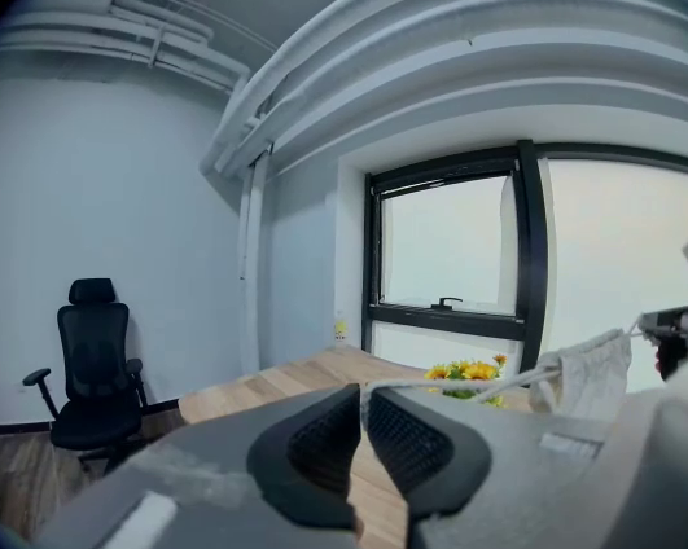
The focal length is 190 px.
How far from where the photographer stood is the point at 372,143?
875 mm

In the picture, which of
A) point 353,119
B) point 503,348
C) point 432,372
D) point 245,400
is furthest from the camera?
point 353,119

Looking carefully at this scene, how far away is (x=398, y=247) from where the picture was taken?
3.814 feet

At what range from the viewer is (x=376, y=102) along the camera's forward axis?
81.9 centimetres

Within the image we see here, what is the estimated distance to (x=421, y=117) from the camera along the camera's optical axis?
700 millimetres

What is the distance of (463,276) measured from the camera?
0.914m

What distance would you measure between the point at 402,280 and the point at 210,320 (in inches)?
60.37

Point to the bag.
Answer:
[590, 368]

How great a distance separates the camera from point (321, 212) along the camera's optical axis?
43.53 inches

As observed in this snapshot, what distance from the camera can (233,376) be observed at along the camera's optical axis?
1549 mm

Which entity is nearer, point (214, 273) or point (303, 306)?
point (303, 306)

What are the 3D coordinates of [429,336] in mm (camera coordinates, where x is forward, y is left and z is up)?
(998, -475, -343)

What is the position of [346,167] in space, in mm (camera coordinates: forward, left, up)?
(1069, -10, 629)

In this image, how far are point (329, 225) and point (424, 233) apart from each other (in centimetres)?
53.4

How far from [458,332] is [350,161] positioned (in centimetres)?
111.0

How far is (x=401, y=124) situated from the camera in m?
0.769

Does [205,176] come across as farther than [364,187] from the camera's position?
Yes

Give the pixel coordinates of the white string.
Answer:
(482,387)

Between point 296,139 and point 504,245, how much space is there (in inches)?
54.70
